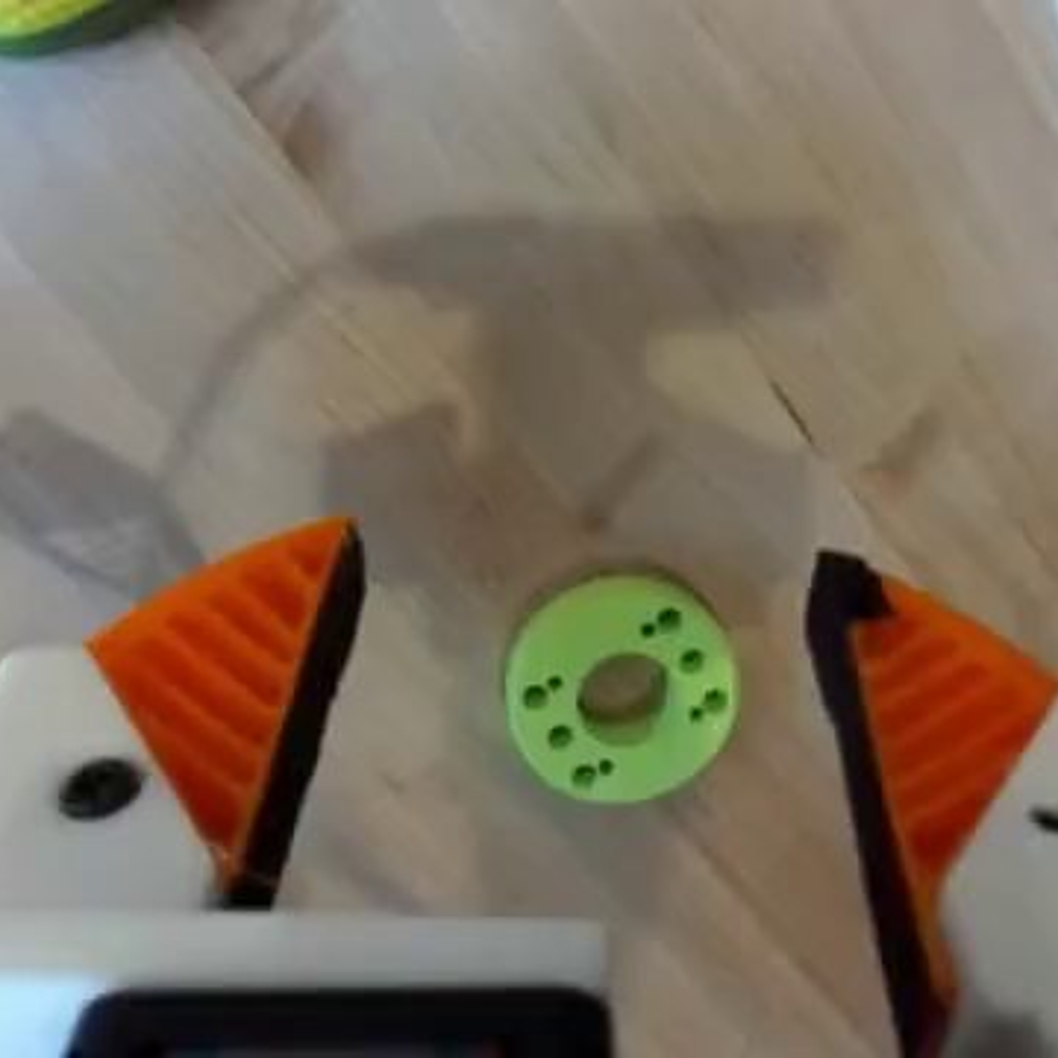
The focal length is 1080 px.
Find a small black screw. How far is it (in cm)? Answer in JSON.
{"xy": [98, 792], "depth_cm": 15.9}
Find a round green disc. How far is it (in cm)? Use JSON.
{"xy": [615, 759], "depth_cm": 40.8}
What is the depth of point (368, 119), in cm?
36.9
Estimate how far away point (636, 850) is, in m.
0.439
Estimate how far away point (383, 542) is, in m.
0.400
